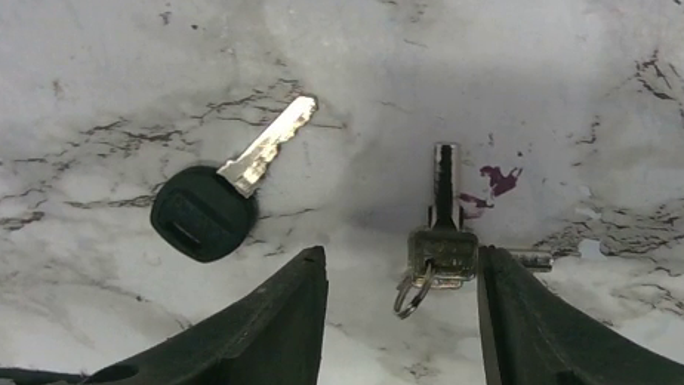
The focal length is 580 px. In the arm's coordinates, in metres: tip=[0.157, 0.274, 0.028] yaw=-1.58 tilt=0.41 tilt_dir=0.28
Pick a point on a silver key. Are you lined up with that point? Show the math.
Silver key: pixel (243, 172)
Going straight down, the gripper lands at: (410, 245)
Gap right in the picture ≈ -0.046 m
Gap up in the picture ≈ 0.018 m
Picture right, in the arm's axes = (cos(yaw), sin(yaw)) = (cos(-1.58), sin(-1.58)) = (-0.009, -1.000)
Picture up, in the arm's axes = (-sin(yaw), cos(yaw)) = (1.000, -0.009)
Move = gap right * picture right + gap up * picture up = -0.046 * (-0.009, -1.000) + 0.018 * (1.000, -0.009) = (0.018, 0.046) m
Goal = tip + move = (0.157, 0.274) + (0.018, 0.046) = (0.175, 0.320) m
Distance to move = sqrt(0.018^2 + 0.046^2) = 0.049 m
Lined up (within 0.02 m)? 0.049 >= 0.02, so no
